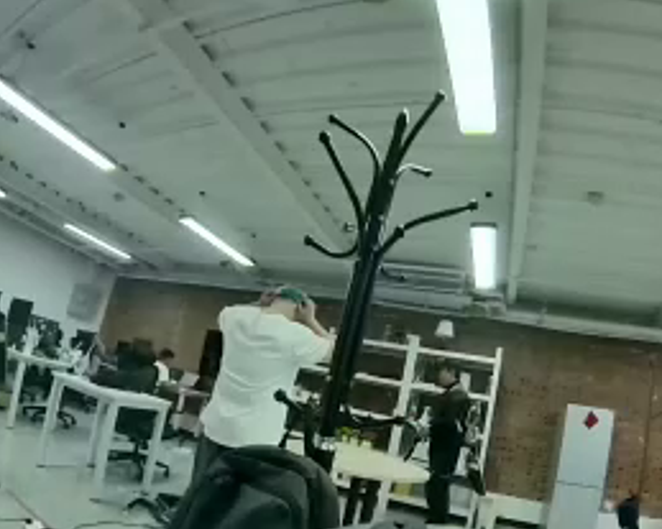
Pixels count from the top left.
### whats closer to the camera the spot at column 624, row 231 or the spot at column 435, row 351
spot at column 624, row 231

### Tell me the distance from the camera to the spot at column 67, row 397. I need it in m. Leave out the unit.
4.17

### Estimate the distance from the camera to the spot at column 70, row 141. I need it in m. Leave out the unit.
2.73

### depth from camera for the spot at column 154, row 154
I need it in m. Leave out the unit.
3.57

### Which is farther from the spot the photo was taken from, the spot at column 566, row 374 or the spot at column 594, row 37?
spot at column 566, row 374

